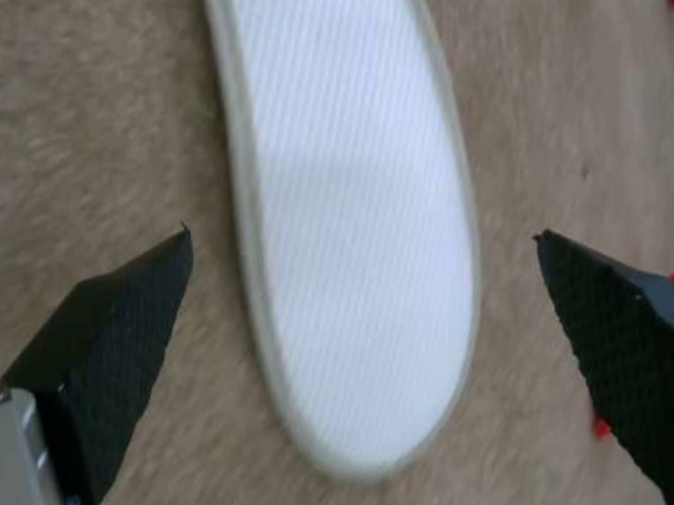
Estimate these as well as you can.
For the spot at pixel (663, 324) and the spot at pixel (472, 86), whose distance to the camera is larger? Answer in a sentence.
From the camera's viewpoint, the farther of the spot at pixel (663, 324) and the spot at pixel (472, 86) is the spot at pixel (472, 86).
How far away does the spot at pixel (661, 385) sit from the point where this was shot? Answer in a sentence.
From the viewpoint of this photo, the spot at pixel (661, 385) is 83 mm away.
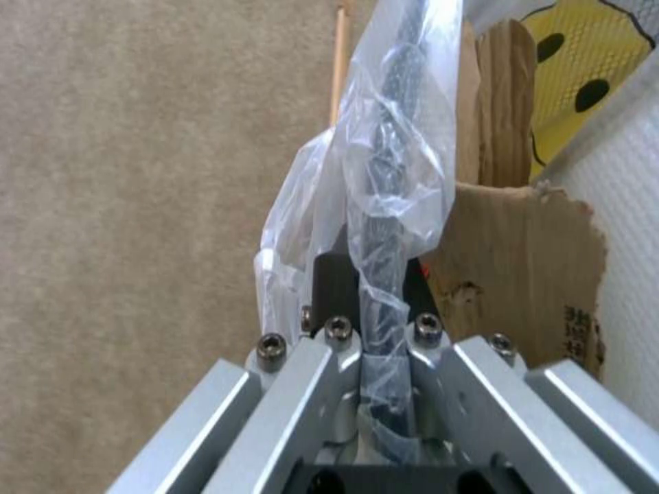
For the spot at pixel (293, 106) and the spot at pixel (53, 348), whose distance to the camera is larger? Answer in a sentence.
From the camera's viewpoint, the farther of the spot at pixel (293, 106) and the spot at pixel (53, 348) is the spot at pixel (293, 106).
How far away does the spot at pixel (131, 123) sit from the point where this was shot? Answer in a sentence.
From the viewpoint of this photo, the spot at pixel (131, 123) is 403 mm away.
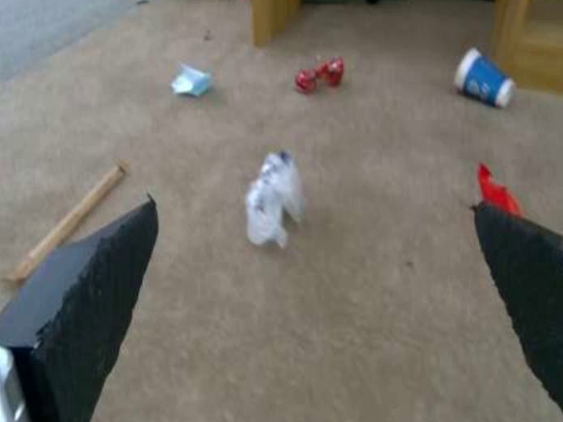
For the spot at pixel (43, 57) and the spot at pixel (438, 13), whose distance to the camera is larger? Answer in a sentence.
From the camera's viewpoint, the farther of the spot at pixel (43, 57) and the spot at pixel (438, 13) is the spot at pixel (438, 13).
How far away does the spot at pixel (464, 414) sit from the point where this was shot? Answer in a sentence.
From the viewpoint of this photo, the spot at pixel (464, 414) is 435 mm away.
